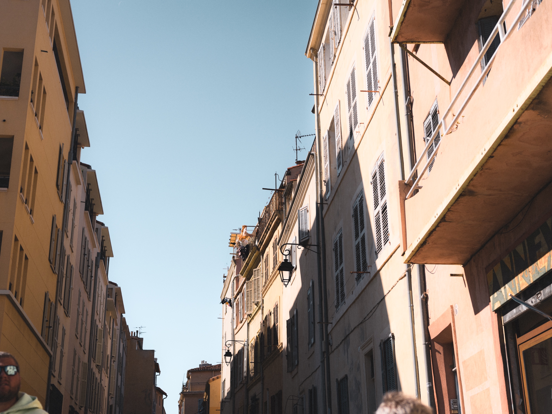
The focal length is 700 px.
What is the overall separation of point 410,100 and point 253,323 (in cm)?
2487

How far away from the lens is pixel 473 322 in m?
9.86

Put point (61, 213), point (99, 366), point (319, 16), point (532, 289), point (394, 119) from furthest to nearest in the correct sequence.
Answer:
point (99, 366) > point (61, 213) > point (319, 16) > point (394, 119) > point (532, 289)

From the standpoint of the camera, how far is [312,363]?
21.1 metres

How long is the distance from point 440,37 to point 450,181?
3392mm

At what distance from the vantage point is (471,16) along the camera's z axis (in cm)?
1004

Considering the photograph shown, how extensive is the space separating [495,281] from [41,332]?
1854 centimetres

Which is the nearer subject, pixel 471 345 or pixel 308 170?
pixel 471 345

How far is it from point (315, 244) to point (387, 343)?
7.46 metres

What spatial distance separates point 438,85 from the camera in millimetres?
11158

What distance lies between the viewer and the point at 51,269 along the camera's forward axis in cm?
2550

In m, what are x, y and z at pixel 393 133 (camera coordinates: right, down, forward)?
(2.21, -1.38, 13.33)

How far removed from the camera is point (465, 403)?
33.0 ft

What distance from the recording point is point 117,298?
59.3 m

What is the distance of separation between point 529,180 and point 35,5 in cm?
1791

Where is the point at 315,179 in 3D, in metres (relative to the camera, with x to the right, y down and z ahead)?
(1.21, -0.85, 21.87)

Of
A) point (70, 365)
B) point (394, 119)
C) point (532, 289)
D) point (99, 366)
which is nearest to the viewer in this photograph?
point (532, 289)

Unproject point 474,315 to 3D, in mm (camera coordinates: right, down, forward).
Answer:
(2761, 1504, 9833)

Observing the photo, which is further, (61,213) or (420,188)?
(61,213)

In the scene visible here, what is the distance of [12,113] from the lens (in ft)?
65.6

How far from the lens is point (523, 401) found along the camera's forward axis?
8.67 metres

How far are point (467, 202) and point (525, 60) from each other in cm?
218

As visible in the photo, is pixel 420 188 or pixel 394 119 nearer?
pixel 420 188
